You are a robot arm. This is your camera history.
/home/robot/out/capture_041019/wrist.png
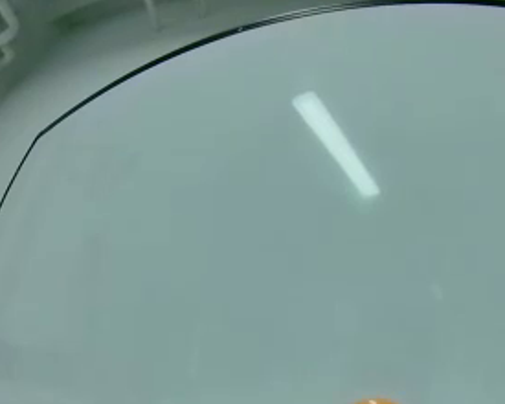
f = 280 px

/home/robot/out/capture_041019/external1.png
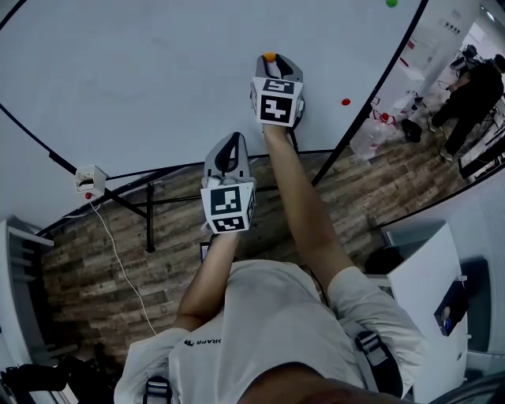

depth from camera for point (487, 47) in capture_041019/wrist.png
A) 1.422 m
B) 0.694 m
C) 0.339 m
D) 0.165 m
D
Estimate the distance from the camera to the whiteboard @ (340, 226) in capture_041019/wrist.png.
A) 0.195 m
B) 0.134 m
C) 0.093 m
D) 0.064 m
B
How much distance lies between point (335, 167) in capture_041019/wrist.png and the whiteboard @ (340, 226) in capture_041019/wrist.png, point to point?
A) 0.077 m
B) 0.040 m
B
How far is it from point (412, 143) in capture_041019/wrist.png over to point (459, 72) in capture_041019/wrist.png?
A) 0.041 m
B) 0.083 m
B
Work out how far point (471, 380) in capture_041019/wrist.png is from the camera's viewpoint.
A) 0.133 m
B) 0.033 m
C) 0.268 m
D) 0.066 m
D
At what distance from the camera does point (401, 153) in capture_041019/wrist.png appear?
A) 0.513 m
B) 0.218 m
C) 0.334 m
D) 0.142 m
D
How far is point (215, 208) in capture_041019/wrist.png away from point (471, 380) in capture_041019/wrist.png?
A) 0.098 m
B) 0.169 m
B
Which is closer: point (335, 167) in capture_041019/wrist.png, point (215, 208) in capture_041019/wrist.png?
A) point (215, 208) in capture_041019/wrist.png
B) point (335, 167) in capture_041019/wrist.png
B
